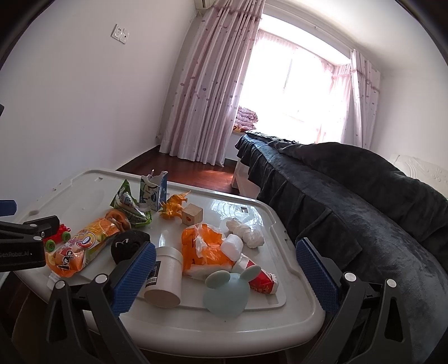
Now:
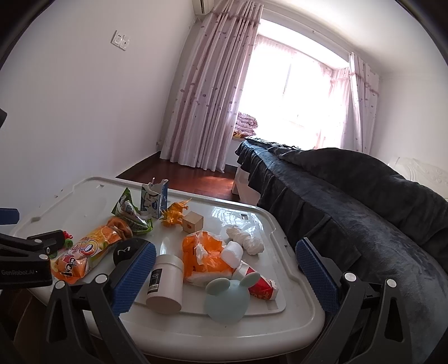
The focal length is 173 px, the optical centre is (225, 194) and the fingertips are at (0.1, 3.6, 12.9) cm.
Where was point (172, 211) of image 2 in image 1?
[171, 204]
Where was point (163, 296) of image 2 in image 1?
[161, 289]
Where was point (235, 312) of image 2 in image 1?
[235, 306]
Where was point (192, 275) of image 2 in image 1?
[191, 267]
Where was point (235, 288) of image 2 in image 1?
[235, 281]
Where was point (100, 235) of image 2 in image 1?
[98, 228]
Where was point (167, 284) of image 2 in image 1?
[166, 277]
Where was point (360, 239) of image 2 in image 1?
[361, 233]
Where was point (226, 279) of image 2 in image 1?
[226, 272]
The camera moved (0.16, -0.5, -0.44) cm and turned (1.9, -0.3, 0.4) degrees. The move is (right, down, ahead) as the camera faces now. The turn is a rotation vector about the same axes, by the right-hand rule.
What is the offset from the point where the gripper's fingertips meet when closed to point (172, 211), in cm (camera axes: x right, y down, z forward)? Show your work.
Same point in image 1: (171, 204)
Lens distortion: small
Corrected for the turn = (171, 204) rotated by (-1.9, 0.3, -0.4) degrees = (172, 210)
Shift in y = 210 - 211 = -1 px, too small to triangulate
Depth by eye: about 36.9 cm
Right of the camera: about -11.8 cm
Down from the camera: about 3.8 cm
Offset = (right, down, depth) - fingertips = (-11.8, 3.8, 36.9) - (0.1, 3.6, 12.9) = (-11.9, 0.2, 24.0) cm
Would the fingertips close on that exact spot? no
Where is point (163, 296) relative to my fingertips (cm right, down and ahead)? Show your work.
Same point in image 1: (161, 289)
Lens distortion: too large to triangulate
Depth by eye: about 16.4 cm
Right of the camera: about -7.2 cm
Down from the camera: about 11.7 cm
Offset = (right, down, depth) - fingertips = (-7.2, 11.7, 16.4) - (0.1, 3.6, 12.9) = (-7.3, 8.1, 3.5) cm
Would the fingertips close on that exact spot? no
